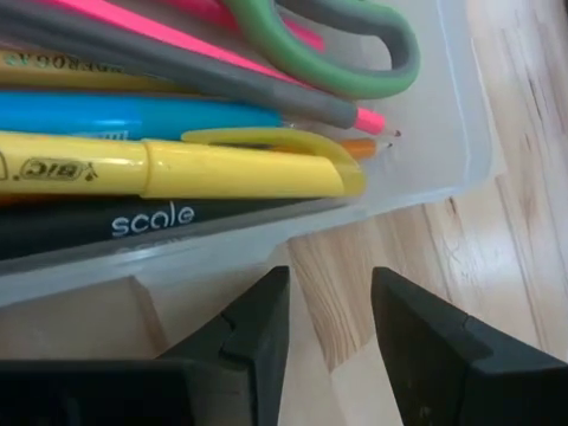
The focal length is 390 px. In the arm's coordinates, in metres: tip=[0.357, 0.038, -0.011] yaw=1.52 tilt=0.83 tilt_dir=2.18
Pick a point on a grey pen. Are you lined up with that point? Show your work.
Grey pen: pixel (30, 21)
Where the gripper would land if lowered straight down: (316, 280)
Gap right in the image: about -0.075 m
Gap up in the image: about 0.047 m
Image right, in the arm's axes = (cos(yaw), sin(yaw)) = (cos(1.52), sin(1.52)) = (0.051, 0.999)
Image up, in the arm's axes = (-sin(yaw), cos(yaw)) = (-0.999, 0.051)
Move = gap right * image right + gap up * image up = -0.075 * (0.051, 0.999) + 0.047 * (-0.999, 0.051) = (-0.051, -0.073) m
Target = tip + move = (0.357, 0.038) + (-0.051, -0.073) = (0.306, -0.035) m
Length of the move = sqrt((-0.051)^2 + (-0.073)^2) = 0.089 m
Lined up (within 0.02 m)? 0.089 >= 0.02, so no
